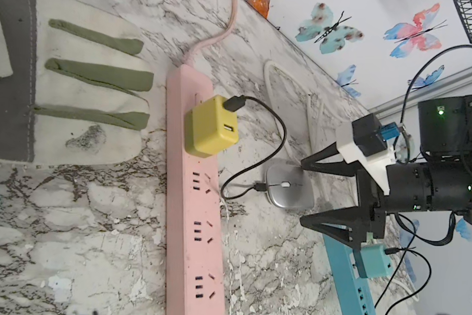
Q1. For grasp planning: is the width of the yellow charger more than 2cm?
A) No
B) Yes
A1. B

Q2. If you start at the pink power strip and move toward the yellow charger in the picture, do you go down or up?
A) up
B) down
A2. A

